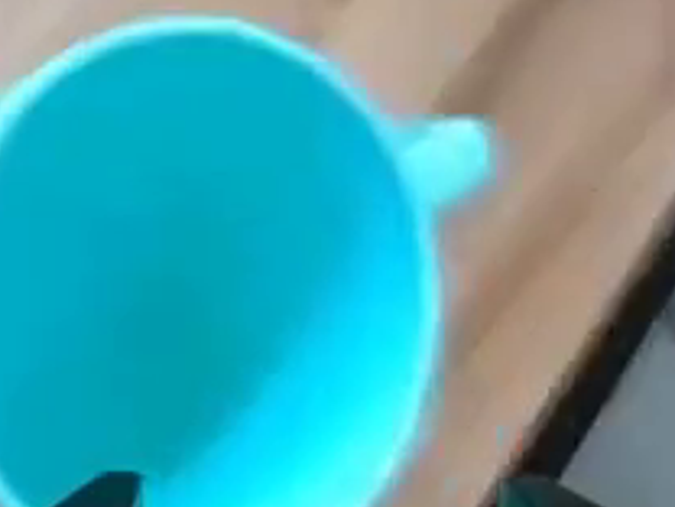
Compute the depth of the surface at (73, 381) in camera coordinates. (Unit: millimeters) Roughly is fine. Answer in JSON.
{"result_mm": 224}
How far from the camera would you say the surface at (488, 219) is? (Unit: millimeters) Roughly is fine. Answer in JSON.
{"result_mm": 305}
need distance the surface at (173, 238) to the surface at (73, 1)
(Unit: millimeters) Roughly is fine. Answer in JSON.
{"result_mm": 58}
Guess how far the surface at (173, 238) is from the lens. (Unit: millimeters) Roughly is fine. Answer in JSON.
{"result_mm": 222}
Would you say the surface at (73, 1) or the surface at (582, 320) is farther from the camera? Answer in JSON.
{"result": "surface at (582, 320)"}
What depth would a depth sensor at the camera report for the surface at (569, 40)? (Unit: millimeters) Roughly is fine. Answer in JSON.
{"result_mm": 325}
